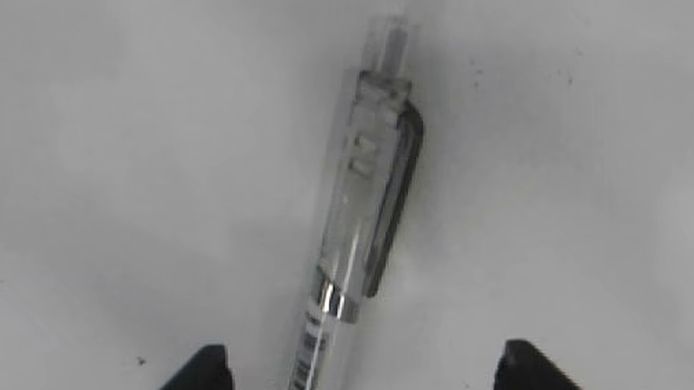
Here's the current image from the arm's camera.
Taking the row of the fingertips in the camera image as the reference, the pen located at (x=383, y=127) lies above it.
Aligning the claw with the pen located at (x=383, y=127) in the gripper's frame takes 1 cm to the right and 3 cm up.
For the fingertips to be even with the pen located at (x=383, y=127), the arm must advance 3 cm.
